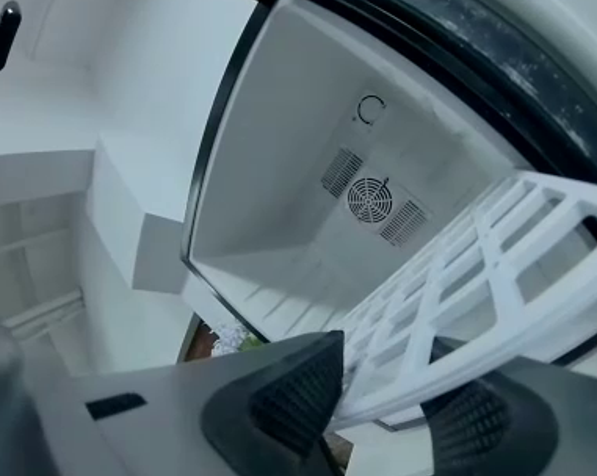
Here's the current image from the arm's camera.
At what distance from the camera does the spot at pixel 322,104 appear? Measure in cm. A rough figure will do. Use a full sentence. The estimated depth of the spot at pixel 322,104 from the camera is 31 cm.
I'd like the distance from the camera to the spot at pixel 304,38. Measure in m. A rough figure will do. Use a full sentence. The depth of the spot at pixel 304,38 is 0.19 m.
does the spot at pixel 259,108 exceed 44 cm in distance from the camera nope
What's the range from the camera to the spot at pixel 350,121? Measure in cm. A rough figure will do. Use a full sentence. From the lens, the spot at pixel 350,121 is about 35 cm away.
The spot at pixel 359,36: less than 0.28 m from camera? yep
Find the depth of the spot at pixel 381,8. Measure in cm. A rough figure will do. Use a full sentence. The estimated depth of the spot at pixel 381,8 from the camera is 8 cm.
